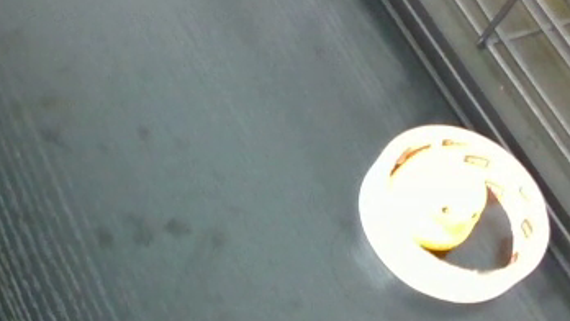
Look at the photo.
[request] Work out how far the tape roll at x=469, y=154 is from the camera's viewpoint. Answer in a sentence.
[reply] Along the camera's viewing axis, the tape roll at x=469, y=154 is 20.5 in out.
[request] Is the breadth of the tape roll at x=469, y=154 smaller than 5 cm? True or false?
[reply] False.
